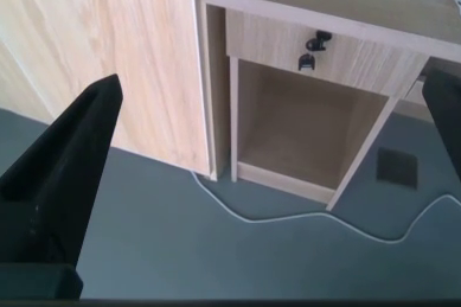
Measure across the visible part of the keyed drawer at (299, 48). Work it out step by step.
True size: about 28.6 cm
Edges: (227, 30), (416, 78)
Size in the image = sqrt((416 - 227)^2 + (78 - 30)^2) = 195 px
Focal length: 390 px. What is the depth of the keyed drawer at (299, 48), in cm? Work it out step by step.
Depth = focal length * true size / size in the image = 390 * 28.6 / 195 = 57.2 cm
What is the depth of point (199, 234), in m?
1.007
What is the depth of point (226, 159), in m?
1.057
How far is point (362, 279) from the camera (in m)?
0.959
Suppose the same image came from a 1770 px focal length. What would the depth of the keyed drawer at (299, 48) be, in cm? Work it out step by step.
Depth = focal length * true size / size in the image = 1770 * 28.6 / 195 = 259.6 cm
